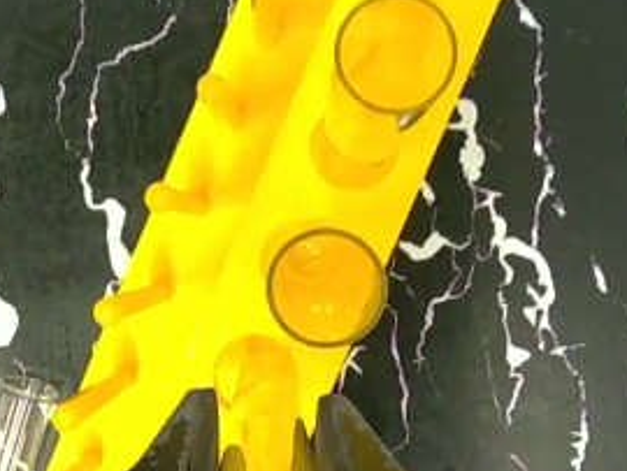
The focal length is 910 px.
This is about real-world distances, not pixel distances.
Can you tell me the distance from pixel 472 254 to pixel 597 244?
0.044 m

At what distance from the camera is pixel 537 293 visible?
1.058 ft

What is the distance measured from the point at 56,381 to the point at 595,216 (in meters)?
0.200

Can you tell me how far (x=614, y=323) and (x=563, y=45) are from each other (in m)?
0.099

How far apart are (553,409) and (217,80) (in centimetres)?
16.4

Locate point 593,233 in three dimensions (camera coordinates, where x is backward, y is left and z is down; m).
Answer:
(-0.323, -0.098, 0.000)

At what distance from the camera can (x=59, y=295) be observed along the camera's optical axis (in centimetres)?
32.4

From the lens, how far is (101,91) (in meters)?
0.324

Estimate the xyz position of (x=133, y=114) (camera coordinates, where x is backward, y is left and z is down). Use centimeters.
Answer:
(-32.4, 6.4, -4.2)

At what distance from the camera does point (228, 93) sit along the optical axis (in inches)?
11.91

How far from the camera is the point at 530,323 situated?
32.2cm

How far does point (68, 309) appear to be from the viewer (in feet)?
1.062

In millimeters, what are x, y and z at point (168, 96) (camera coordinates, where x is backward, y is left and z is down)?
(-324, 51, -49)

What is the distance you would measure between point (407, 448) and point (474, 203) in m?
0.090

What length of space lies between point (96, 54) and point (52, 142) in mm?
35

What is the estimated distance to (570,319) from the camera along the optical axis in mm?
322

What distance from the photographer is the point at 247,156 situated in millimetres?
300

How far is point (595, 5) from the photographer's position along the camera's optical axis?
0.323 metres
